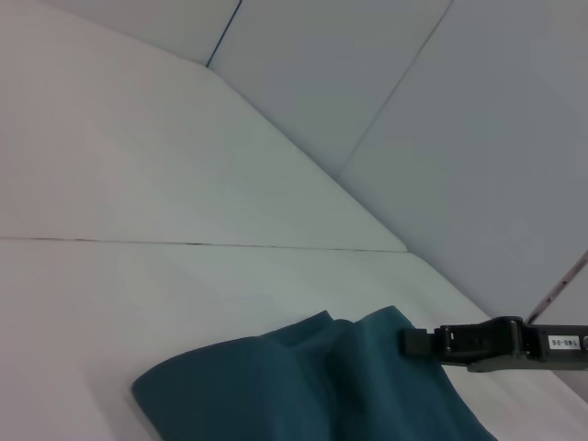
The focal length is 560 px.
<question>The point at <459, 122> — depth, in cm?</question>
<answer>The distance from the camera to the point at <459, 122> comes out to 85.0 centimeters.</answer>
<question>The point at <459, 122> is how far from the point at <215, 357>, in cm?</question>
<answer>distance from the point at <215, 357> to the point at <459, 122> is roughly 64.8 centimeters</answer>
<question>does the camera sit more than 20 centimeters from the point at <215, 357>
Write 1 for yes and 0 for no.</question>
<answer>1</answer>
